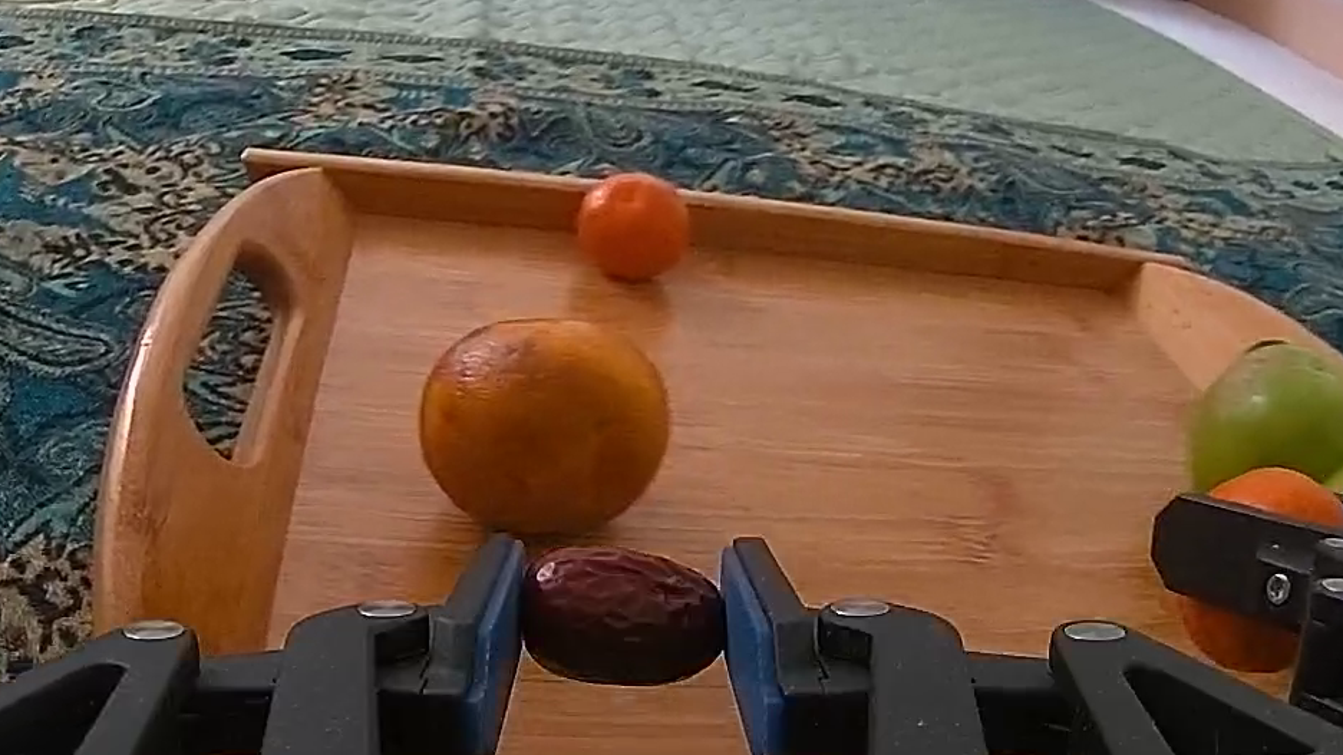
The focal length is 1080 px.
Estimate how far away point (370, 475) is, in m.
0.24
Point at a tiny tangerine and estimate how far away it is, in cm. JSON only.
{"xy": [632, 230], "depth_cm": 33.6}
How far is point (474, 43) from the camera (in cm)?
58.3
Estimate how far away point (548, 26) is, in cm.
68.8
